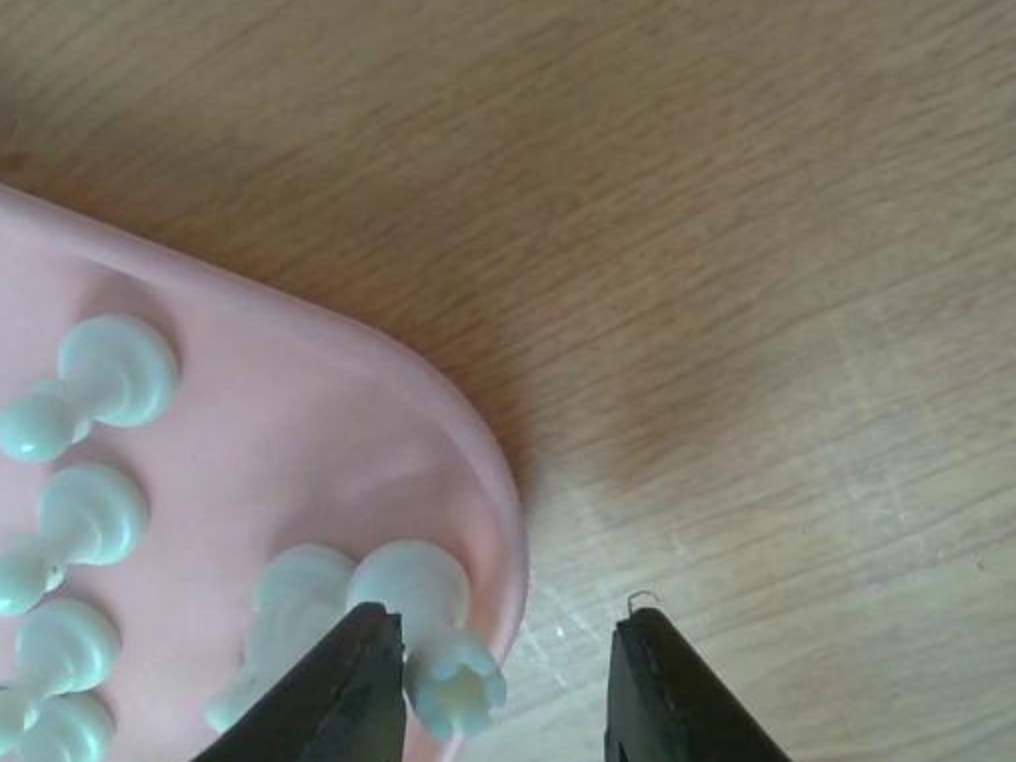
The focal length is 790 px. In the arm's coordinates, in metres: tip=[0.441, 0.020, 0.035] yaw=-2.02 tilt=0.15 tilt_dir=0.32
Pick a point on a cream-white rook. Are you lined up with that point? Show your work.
Cream-white rook: pixel (457, 685)
Going straight down, the gripper lands at: (513, 650)
Gap right in the image ≈ -0.005 m
Gap up in the image ≈ 0.002 m
Image right, in the arm's axes = (cos(yaw), sin(yaw)) = (cos(-2.02), sin(-2.02)) = (-0.434, -0.901)
Image up, in the arm's axes = (-sin(yaw), cos(yaw)) = (0.901, -0.434)
Move = gap right × image right + gap up × image up = -0.005 × (-0.434, -0.901) + 0.002 × (0.901, -0.434) = (0.004, 0.004) m
Goal = tip + move = (0.441, 0.020) + (0.004, 0.004) = (0.445, 0.024) m
Length of the move = √(0.004² + 0.004²) = 0.006 m
Lined up (within 0.02 m)? 0.006 < 0.02, so yes
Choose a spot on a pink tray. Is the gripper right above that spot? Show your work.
Pink tray: pixel (307, 429)
Going straight down, the gripper lands at: (513, 650)
Gap right in the image ≈ -0.031 m
Gap up in the image ≈ 0.019 m
Image right, in the arm's axes = (cos(yaw), sin(yaw)) = (cos(-2.02), sin(-2.02)) = (-0.434, -0.901)
Image up, in the arm's axes = (-sin(yaw), cos(yaw)) = (0.901, -0.434)
Move = gap right × image right + gap up × image up = -0.031 × (-0.434, -0.901) + 0.019 × (0.901, -0.434) = (0.031, 0.020) m
Goal = tip + move = (0.441, 0.020) + (0.031, 0.020) = (0.472, 0.040) m
Length of the move = √(0.031² + 0.020²) = 0.037 m
Lined up (within 0.02 m)? 0.037 ≥ 0.02, so no
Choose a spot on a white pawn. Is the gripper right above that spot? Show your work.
White pawn: pixel (119, 369)
Going straight down, the gripper lands at: (513, 650)
Gap right in the image ≈ -0.053 m
Gap up in the image ≈ 0.030 m
Image right, in the arm's axes = (cos(yaw), sin(yaw)) = (cos(-2.02), sin(-2.02)) = (-0.434, -0.901)
Image up, in the arm's axes = (-sin(yaw), cos(yaw)) = (0.901, -0.434)
Move = gap right × image right + gap up × image up = -0.053 × (-0.434, -0.901) + 0.030 × (0.901, -0.434) = (0.050, 0.035) m
Goal = tip + move = (0.441, 0.020) + (0.050, 0.035) = (0.491, 0.055) m
Length of the move = √(0.050² + 0.035²) = 0.061 m
Lined up (within 0.02 m)? 0.061 ≥ 0.02, so no
